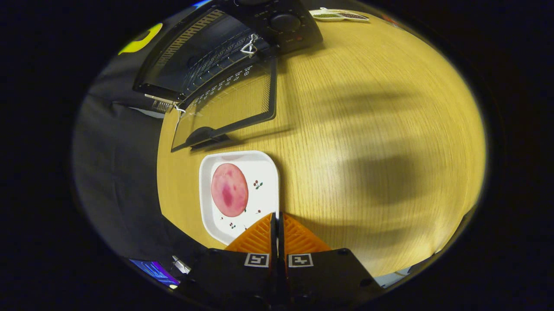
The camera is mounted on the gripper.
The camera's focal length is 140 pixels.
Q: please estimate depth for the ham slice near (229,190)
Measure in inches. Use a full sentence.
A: Measured from the camera, the ham slice near (229,190) is 6.7 in away.
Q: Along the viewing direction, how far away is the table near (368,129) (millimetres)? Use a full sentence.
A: The distance from the camera to the table near (368,129) is 109 mm.
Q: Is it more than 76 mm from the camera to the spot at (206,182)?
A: Yes.
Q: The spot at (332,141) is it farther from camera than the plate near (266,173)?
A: No.
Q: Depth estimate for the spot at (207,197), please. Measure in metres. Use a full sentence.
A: From where the picture was taken, the spot at (207,197) is about 0.187 m away.
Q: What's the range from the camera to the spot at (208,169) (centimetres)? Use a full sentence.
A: The range from the camera to the spot at (208,169) is 19.1 cm.
